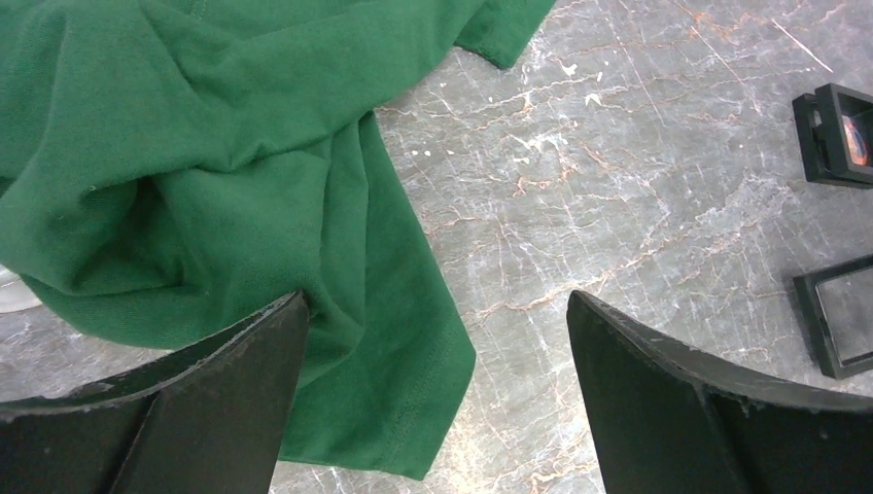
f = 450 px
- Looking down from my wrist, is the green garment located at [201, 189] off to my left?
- Yes
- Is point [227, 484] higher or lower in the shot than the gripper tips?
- Point [227, 484] is lower in the shot.
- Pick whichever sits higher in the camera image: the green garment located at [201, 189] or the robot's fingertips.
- In the camera image, the green garment located at [201, 189] appears higher than the robot's fingertips.
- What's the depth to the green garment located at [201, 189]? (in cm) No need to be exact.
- 16 centimetres or so.
